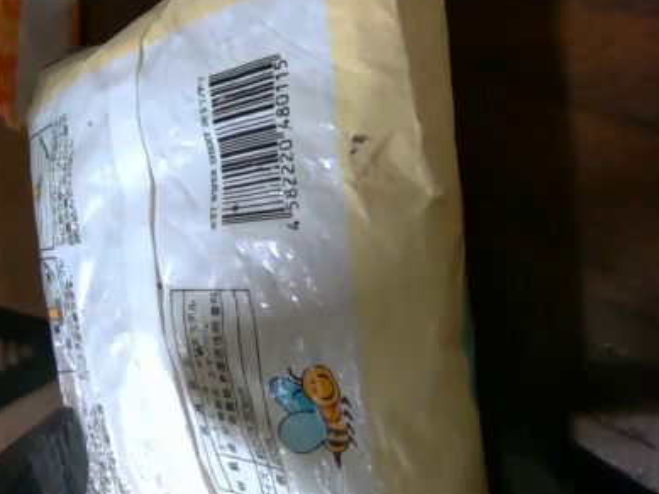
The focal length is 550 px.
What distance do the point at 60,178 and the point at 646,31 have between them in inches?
4.29

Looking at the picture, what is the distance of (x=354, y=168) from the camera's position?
0.07 m

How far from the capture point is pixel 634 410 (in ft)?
0.27

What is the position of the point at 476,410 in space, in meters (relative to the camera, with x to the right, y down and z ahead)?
(0.019, 0.021, 0.074)

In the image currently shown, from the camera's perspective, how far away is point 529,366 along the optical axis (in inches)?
3.68

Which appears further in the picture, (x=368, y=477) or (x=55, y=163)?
(x=55, y=163)

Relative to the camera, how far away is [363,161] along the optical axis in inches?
2.75

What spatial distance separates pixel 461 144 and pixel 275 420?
55 millimetres

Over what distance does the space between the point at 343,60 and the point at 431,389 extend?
43mm

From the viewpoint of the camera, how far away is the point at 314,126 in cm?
7.3

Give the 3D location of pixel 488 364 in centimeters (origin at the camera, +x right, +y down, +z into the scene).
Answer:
(2.7, 2.0, 9.8)

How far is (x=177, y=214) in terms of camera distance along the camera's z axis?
0.293ft

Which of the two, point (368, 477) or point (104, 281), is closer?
point (368, 477)

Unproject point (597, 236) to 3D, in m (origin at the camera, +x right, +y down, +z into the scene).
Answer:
(0.038, -0.002, 0.084)

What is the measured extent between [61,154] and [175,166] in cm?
4.2

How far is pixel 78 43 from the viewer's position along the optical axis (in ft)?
0.67

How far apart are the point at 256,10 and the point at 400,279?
4.3cm

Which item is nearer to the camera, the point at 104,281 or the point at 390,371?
the point at 390,371

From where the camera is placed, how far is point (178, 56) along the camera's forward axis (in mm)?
89

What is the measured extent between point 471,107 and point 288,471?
0.214 ft

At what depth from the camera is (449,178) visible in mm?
70
